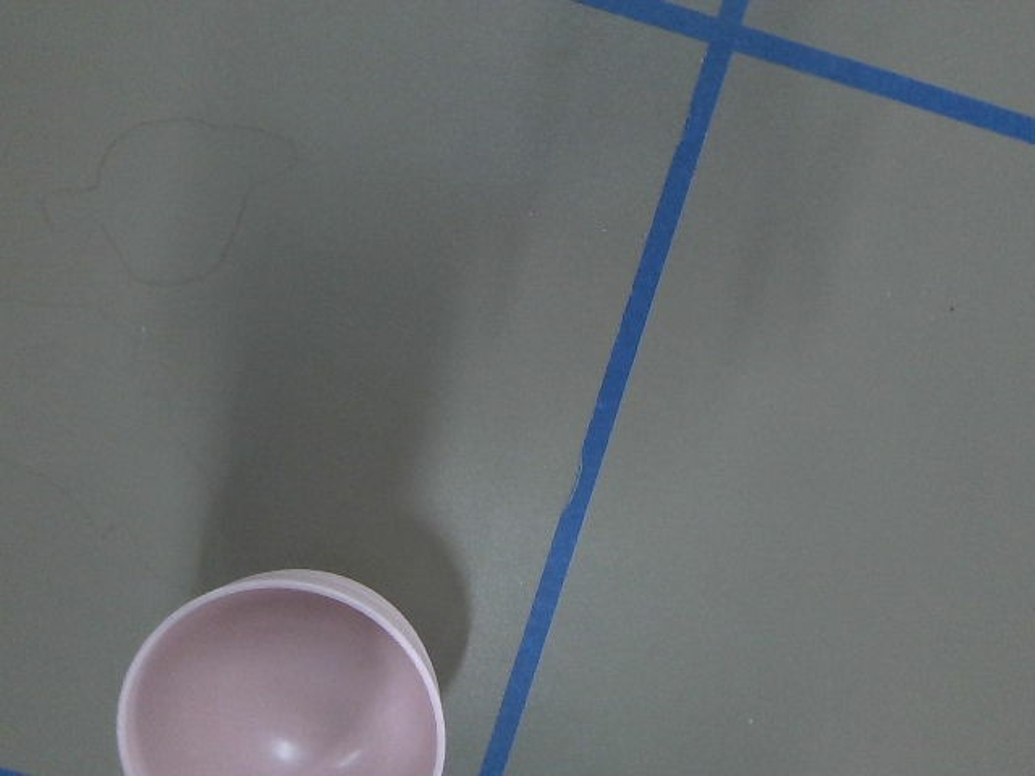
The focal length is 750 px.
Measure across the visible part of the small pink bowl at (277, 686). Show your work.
Physical size ≈ 11.0 cm
Edges: (126, 673), (434, 673)
Apparent size = 434 − 126 = 308 px
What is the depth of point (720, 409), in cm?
31.9
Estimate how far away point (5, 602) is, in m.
0.328
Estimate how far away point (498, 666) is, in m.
0.330
